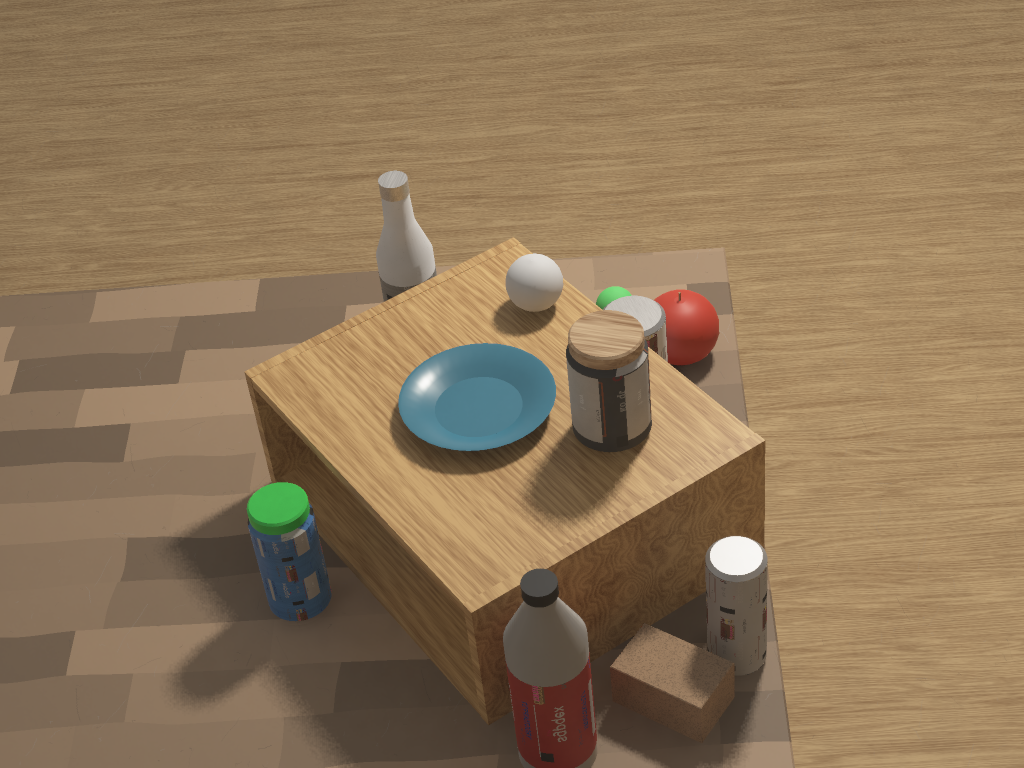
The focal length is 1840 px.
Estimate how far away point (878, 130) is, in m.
3.45
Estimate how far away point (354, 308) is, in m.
2.08
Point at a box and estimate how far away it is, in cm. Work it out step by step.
Position in the image: (672, 682)
Endpoints: (618, 656), (726, 707)
Size in pixels = sqrt((726 - 618)^2 + (707 - 656)^2) = 119 px
Physical size: about 10.3 cm
Distance = focal length * physical size / size in pixels = 1840 * 10.3 / 119 = 159.3 cm
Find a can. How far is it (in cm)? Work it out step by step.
Position in the image: (737, 602)
Endpoints: (706, 606), (766, 606)
Size in pixels = 766 - 706 = 60 px
Physical size: about 5.2 cm
Distance = focal length * physical size / size in pixels = 1840 * 5.2 / 60 = 159.5 cm
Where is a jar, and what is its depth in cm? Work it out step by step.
Position in the image: (609, 381)
Endpoints: (605, 310), (612, 451)
Size in pixels = sqrt((612 - 605)^2 + (451 - 310)^2) = 141 px
Physical size: about 12.7 cm
Distance = focal length * physical size / size in pixels = 1840 * 12.7 / 141 = 165.7 cm
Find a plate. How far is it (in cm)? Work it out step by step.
Position in the image: (477, 396)
Endpoints: (398, 404), (555, 389)
Size in pixels = sqrt((555 - 398)^2 + (404 - 389)^2) = 158 px
Physical size: about 14.6 cm
Distance = focal length * physical size / size in pixels = 1840 * 14.6 / 158 = 170.0 cm
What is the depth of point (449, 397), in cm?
172.5
